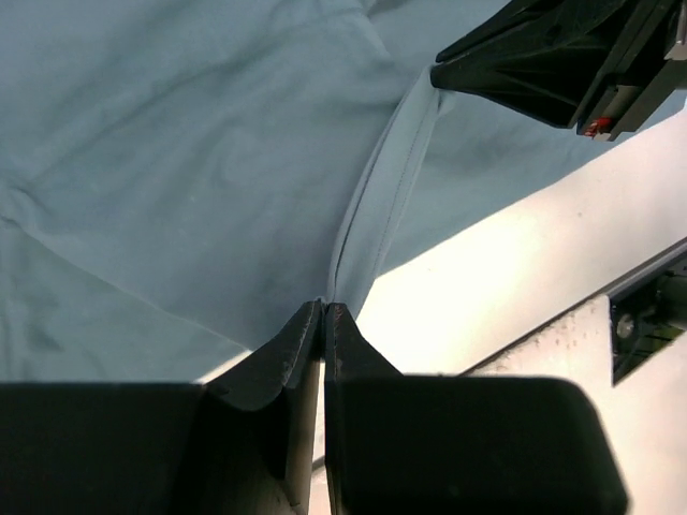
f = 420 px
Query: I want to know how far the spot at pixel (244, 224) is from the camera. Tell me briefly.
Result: I'd say 25.8 centimeters.
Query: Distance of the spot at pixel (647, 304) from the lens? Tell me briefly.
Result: Roughly 49.1 centimeters from the viewpoint.
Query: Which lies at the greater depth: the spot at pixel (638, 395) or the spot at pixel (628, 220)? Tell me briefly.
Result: The spot at pixel (638, 395) is the farther one.
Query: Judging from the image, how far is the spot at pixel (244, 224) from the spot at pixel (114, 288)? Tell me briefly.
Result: Close to 8.1 centimeters.
